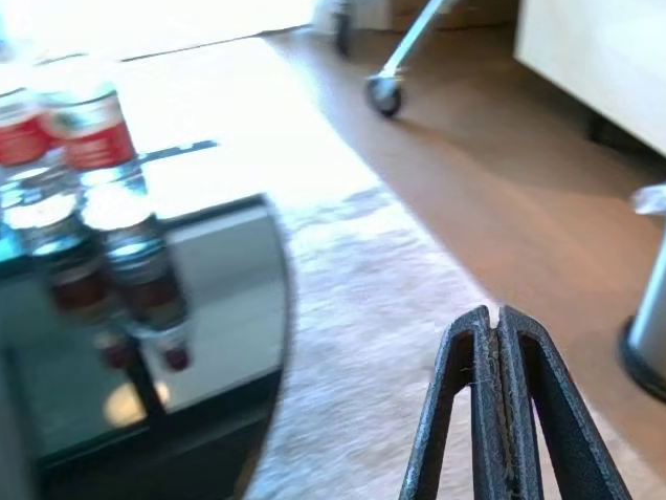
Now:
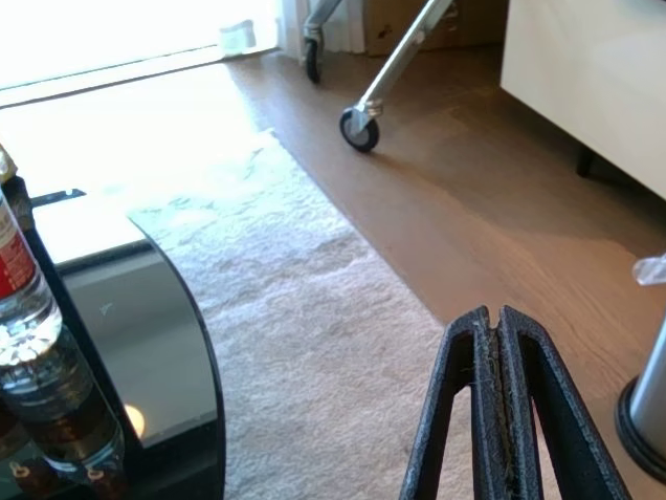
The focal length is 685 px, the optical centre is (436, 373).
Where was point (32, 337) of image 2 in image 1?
[135, 204]
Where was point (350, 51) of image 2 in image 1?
[375, 28]
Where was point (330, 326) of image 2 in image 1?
[359, 264]
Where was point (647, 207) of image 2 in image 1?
[651, 169]
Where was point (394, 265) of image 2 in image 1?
[416, 215]
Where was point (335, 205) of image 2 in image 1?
[363, 163]
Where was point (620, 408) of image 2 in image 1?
[621, 338]
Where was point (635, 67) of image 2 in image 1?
[641, 33]
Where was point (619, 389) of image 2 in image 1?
[621, 322]
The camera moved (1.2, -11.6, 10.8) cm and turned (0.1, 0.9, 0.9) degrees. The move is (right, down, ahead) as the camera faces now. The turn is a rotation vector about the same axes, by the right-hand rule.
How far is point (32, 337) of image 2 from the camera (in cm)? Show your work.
Match in image 1: (135, 204)
Lens distortion: small
With the camera's turn undone = (135, 204) rotated by (-0.1, -0.9, -0.9) degrees = (120, 209)
Shift in y = 209 − 337 = -128 px
Pixels from centre = 209 − 373 = -164 px
Depth = (focal length × move down − pixels from centre × move ahead) / shift = (685 × (-11.6) − (-164) × 10.8) / (-128) = (-7946 − (-1771.2)) / (-128) = -6174.8 / (-128) = 48.2 cm
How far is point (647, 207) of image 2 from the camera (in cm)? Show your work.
Match in image 1: (651, 169)
Lens distortion: small
With the camera's turn undone = (651, 169) rotated by (-0.1, -0.9, -0.9) degrees = (636, 168)
Shift in y = 168 − 207 = -39 px
Pixels from centre = 168 − 373 = -205 px
Depth = (focal length × move down − pixels from centre × move ahead) / shift = (685 × (-11.6) − (-205) × 10.8) / (-39) = (-7946 − (-2214)) / (-39) = -5732 / (-39) = 147.0 cm
